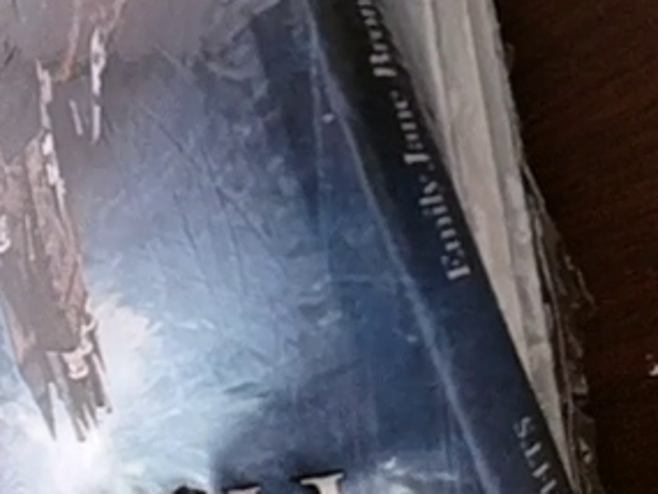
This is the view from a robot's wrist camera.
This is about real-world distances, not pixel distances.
(1) Based on this photo, what's the distance between pixel <88, 128> and pixel <479, 188>?
Solution: approximately 2in
(2) depth check: pixel <425, 287> beyond pixel <165, 185>? Return a boolean.
Solution: false
(3) Does pixel <88, 128> or pixel <414, 171> sit farther from the camera?
Solution: pixel <88, 128>
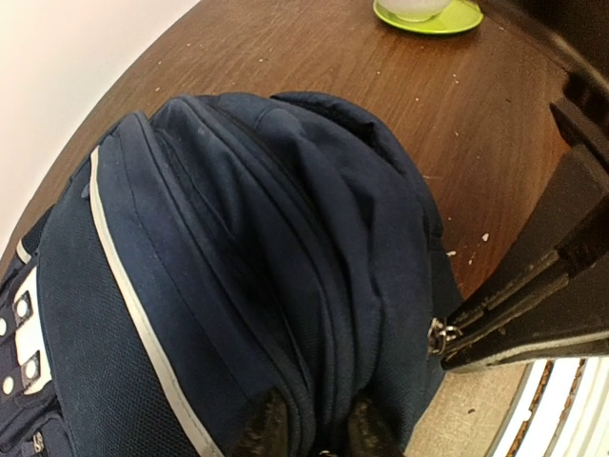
(4) Based on this photo, what's the distance between pixel <466, 383> and pixel <435, 73>?
Solution: approximately 12in
(5) depth check: pixel <466, 383> beyond pixel <293, 268>? Return a boolean.
Solution: true
(6) Does pixel <313, 344> or pixel <435, 73> sit farther from the camera?
Solution: pixel <435, 73>
